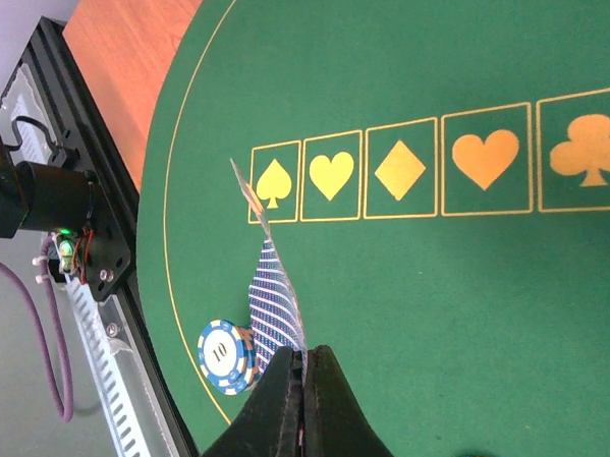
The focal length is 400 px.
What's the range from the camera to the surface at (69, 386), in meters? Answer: That's 0.380 meters.
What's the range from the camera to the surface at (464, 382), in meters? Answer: That's 0.200 meters.
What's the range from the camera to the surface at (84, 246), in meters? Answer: That's 0.379 meters.
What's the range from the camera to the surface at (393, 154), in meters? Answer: That's 0.232 meters.
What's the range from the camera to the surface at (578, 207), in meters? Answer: That's 0.181 meters.
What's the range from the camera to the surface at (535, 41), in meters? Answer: That's 0.197 meters.
